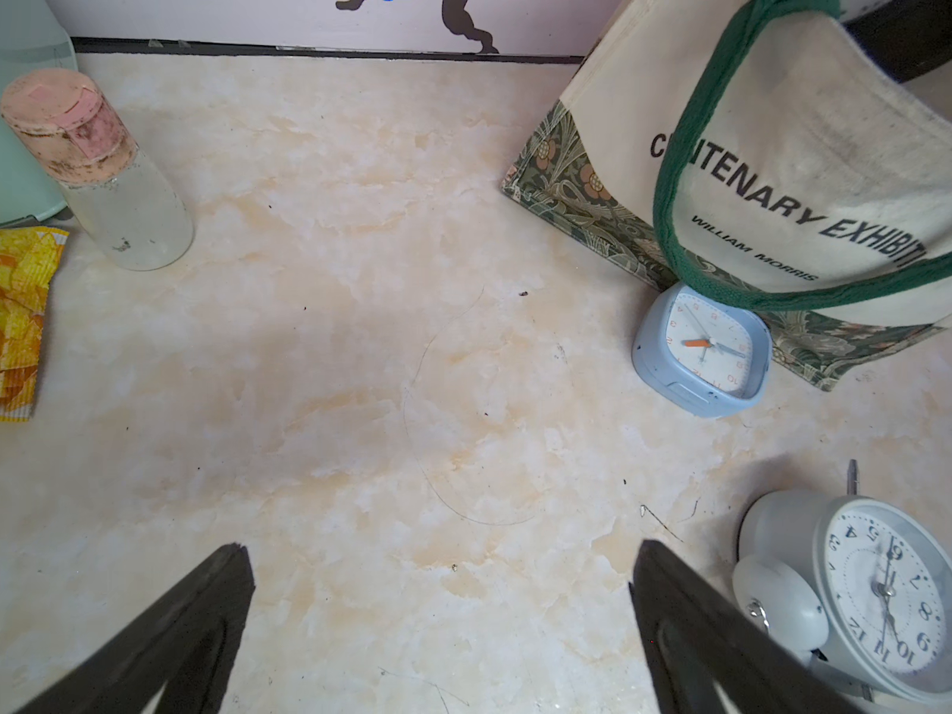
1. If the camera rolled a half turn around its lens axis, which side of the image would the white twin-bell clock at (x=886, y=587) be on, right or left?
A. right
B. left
B
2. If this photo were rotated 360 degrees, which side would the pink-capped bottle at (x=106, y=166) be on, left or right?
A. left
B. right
A
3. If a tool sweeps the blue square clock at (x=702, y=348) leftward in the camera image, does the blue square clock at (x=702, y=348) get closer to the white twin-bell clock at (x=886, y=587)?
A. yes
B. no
B
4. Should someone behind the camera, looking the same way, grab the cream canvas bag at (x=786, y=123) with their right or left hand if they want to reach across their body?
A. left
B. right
A
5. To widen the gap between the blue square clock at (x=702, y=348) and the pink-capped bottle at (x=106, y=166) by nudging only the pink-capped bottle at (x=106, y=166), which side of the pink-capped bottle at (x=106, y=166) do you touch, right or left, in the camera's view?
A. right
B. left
A
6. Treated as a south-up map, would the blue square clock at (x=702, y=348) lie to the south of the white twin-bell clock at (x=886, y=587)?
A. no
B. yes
B
